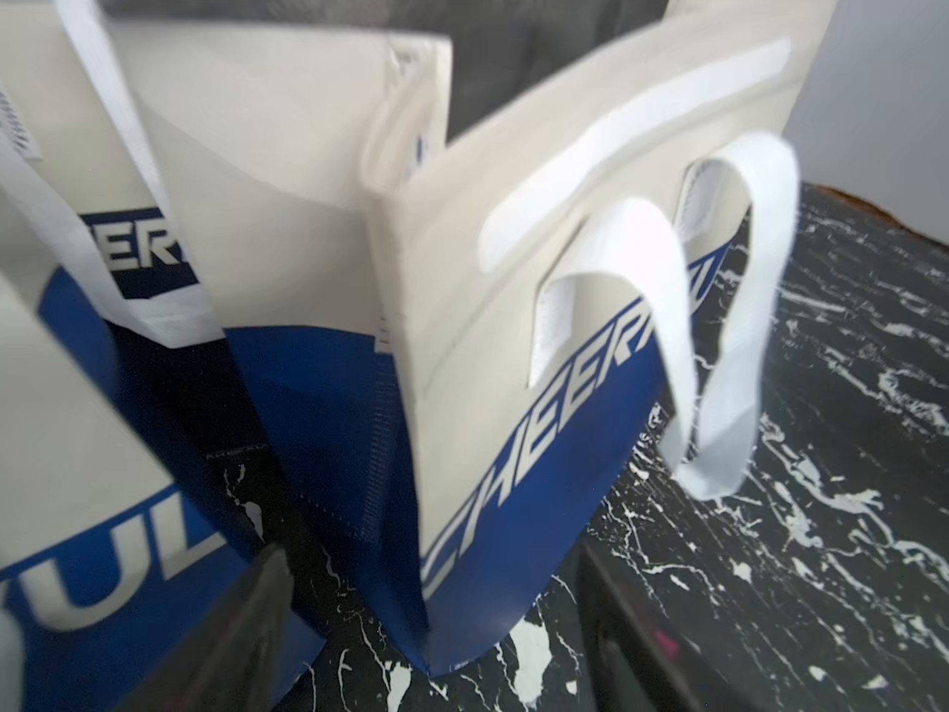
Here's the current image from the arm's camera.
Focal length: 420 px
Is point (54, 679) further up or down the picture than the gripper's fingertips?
down
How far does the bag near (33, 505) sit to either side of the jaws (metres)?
0.083 m to the left
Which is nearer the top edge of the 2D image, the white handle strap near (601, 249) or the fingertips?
the white handle strap near (601, 249)
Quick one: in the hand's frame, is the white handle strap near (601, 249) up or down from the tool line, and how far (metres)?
0.062 m up
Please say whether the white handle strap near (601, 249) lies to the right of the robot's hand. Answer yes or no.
yes
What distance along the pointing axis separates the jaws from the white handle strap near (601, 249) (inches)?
~1.0 in
